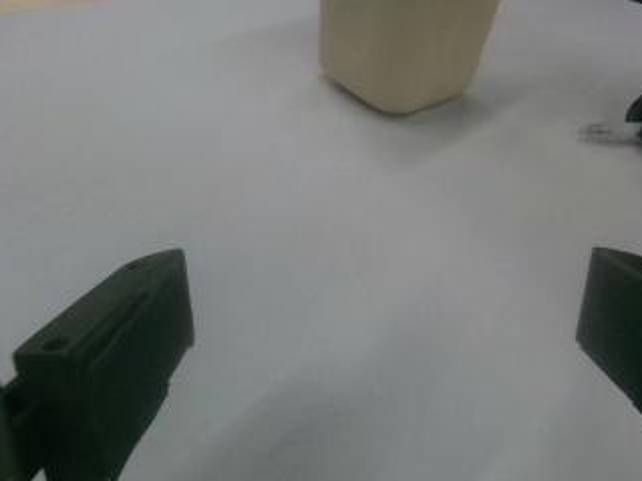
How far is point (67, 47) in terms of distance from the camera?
0.929ft

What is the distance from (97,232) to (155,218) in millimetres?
22

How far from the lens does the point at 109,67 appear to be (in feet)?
0.884

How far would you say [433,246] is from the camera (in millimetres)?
182

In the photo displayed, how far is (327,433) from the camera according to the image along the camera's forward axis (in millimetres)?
126

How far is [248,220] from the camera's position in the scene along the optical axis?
18.5cm

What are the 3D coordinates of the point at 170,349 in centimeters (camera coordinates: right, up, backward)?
(-2.8, -2.0, -8.1)

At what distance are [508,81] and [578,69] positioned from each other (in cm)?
7.6

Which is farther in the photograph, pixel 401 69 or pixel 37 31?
pixel 37 31

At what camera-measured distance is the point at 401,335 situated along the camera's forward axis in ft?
0.495

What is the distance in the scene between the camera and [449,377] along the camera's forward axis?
0.141 metres

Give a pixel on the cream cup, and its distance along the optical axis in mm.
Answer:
[405,45], 216 mm

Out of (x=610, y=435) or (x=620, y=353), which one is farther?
(x=610, y=435)

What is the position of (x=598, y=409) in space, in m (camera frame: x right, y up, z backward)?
(0.090, -0.055, -0.136)

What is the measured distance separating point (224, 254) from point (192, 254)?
1.2 centimetres

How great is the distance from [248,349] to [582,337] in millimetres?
97

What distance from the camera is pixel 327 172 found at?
0.697 ft

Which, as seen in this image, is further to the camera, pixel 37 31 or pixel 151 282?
pixel 37 31
